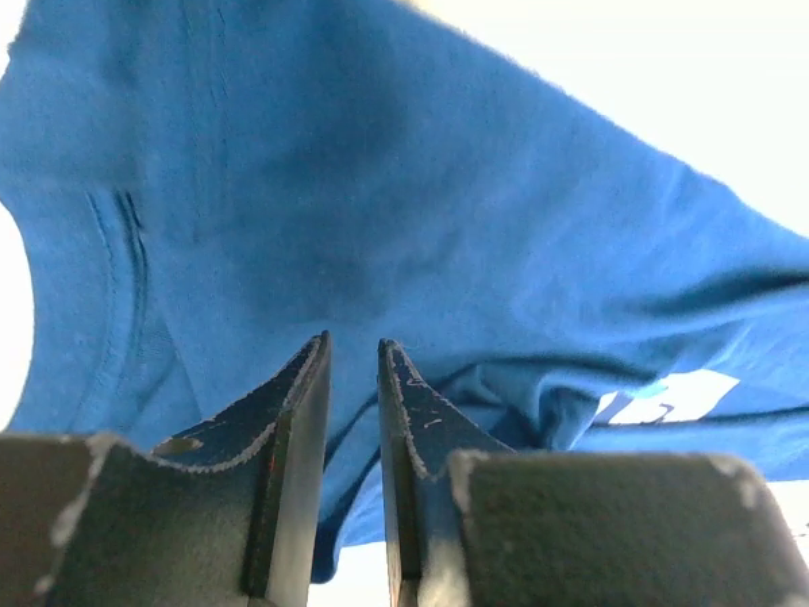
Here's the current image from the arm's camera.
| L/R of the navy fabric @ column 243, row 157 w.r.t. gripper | left |
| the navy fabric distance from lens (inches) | 5 |
